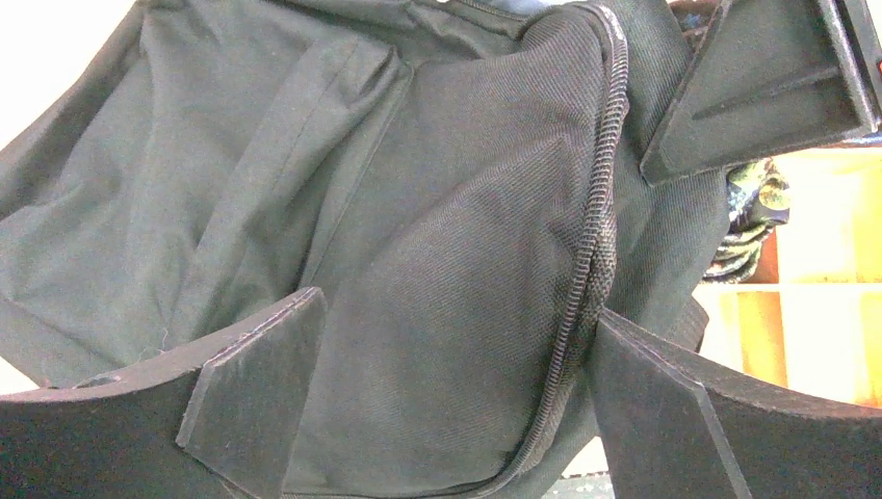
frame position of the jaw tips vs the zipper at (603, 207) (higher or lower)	lower
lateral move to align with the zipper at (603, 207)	right 5 centimetres
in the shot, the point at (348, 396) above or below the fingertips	below
